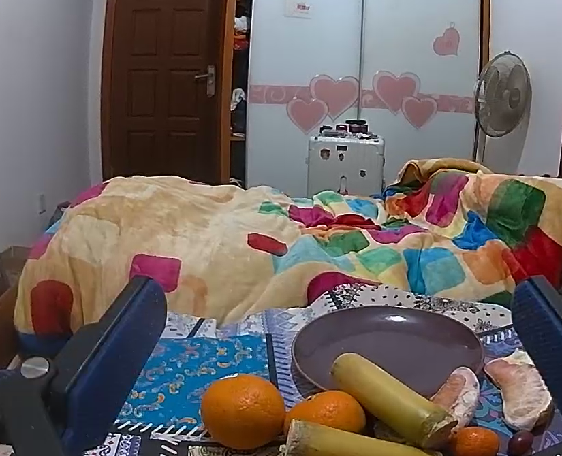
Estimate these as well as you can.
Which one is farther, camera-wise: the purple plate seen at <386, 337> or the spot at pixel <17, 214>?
the spot at pixel <17, 214>

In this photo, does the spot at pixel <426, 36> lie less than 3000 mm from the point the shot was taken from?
yep

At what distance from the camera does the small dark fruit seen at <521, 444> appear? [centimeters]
25.6 cm

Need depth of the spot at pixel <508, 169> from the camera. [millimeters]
2086 mm

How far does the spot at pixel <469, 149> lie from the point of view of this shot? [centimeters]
231.5 cm

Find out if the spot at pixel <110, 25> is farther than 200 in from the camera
nope

